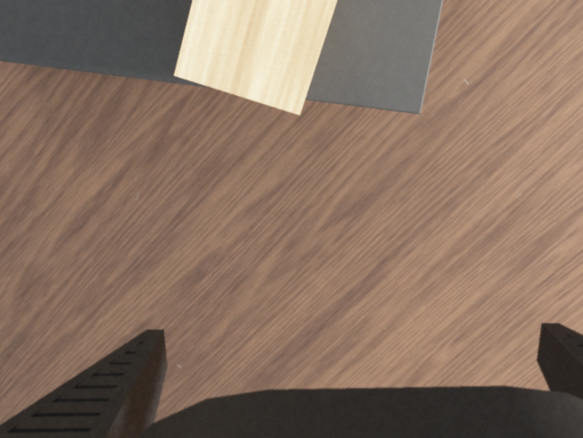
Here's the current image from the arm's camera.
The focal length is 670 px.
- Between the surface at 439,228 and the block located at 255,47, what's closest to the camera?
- the block located at 255,47
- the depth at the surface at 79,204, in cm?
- 39.1 cm
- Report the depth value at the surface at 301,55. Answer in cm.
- 24.7 cm
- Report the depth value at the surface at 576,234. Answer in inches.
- 15.7 in
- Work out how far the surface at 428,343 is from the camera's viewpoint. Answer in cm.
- 42.7 cm
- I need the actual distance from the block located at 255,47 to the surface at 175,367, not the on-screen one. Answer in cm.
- 25.3 cm
